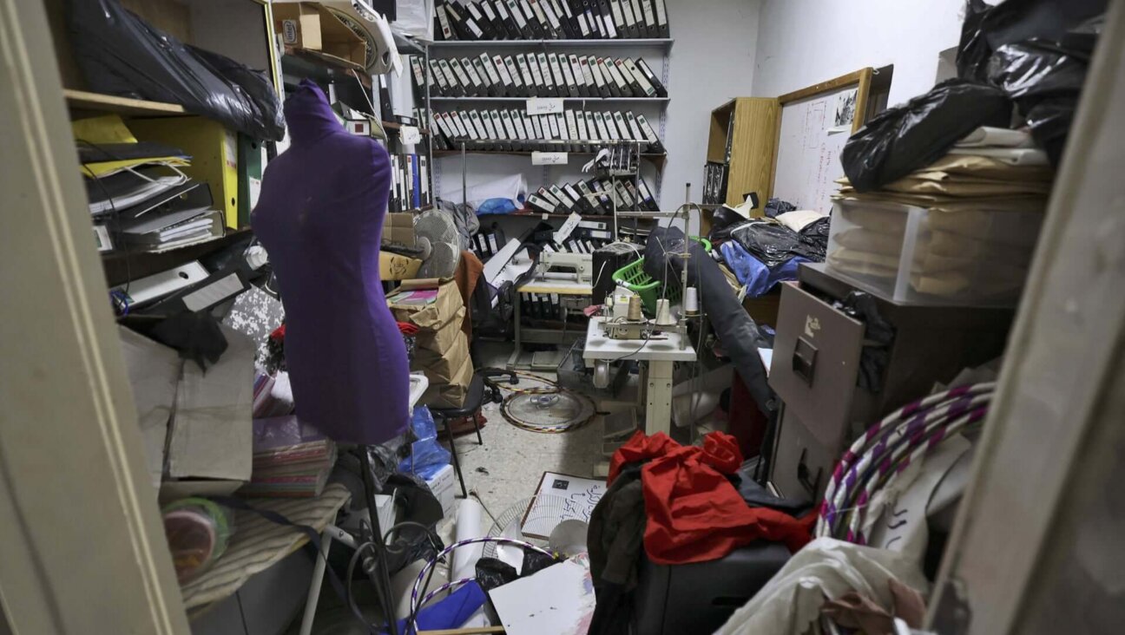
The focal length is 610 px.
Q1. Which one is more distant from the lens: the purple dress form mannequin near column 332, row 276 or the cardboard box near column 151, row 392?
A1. The purple dress form mannequin.

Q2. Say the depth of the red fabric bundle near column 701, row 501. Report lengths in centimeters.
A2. Around 137.0 centimeters.

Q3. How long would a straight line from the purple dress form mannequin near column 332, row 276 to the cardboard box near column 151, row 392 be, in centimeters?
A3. Around 42.7 centimeters.

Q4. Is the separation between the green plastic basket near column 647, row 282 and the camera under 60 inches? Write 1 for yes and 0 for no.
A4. 0

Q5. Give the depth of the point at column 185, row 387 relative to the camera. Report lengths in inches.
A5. Around 44.9 inches.

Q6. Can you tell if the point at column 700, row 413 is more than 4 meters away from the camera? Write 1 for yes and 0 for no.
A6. 0

